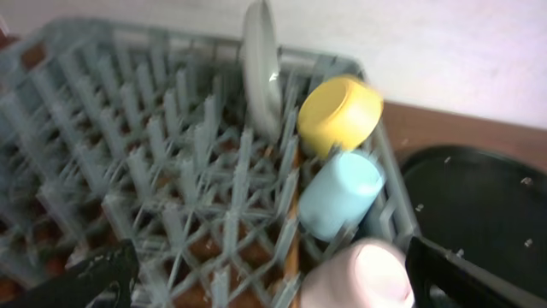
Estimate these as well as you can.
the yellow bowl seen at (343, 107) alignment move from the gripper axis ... 8.4 centimeters to the right and 2.5 centimeters down
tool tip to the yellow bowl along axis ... 25.9 centimeters
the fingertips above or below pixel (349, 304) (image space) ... above
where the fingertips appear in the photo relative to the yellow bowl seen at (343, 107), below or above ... below
